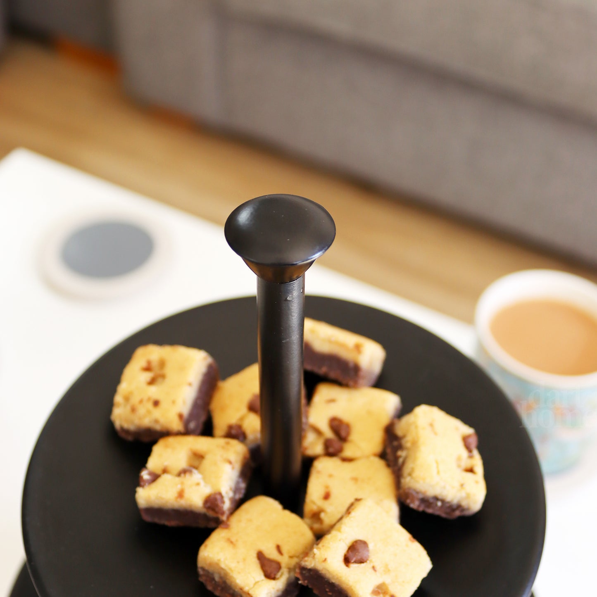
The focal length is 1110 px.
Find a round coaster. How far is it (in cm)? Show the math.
Location: (103, 254)
Endpoints: (40, 262), (167, 246)
Size in the image = √((167 − 40)² + (262 − 246)²) = 128 px
Physical size ≈ 9.1 cm
Depth = focal length × physical size / size in the image = 1110 × 9.1 / 128 = 78.9 cm
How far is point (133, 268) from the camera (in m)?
0.781
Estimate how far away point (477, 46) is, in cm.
104.9
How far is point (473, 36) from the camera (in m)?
1.045
